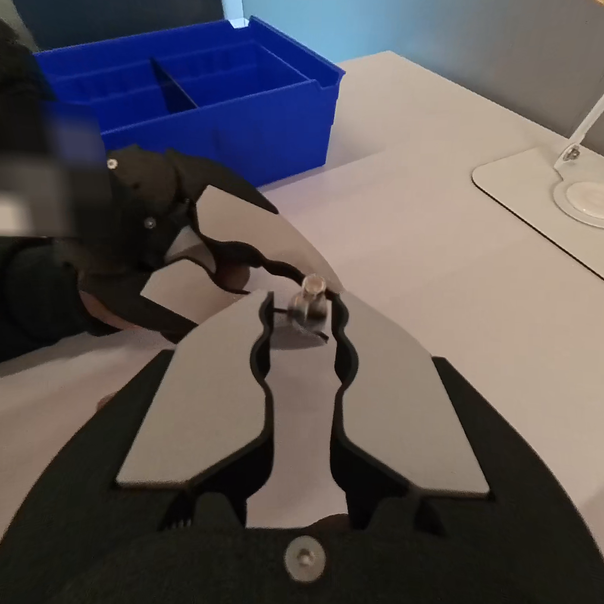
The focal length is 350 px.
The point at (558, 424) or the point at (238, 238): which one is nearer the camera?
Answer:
point at (238, 238)
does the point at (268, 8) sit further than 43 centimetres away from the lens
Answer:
yes
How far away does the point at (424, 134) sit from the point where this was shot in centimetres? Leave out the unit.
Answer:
47.4
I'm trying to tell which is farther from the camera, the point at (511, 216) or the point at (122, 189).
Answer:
point at (511, 216)
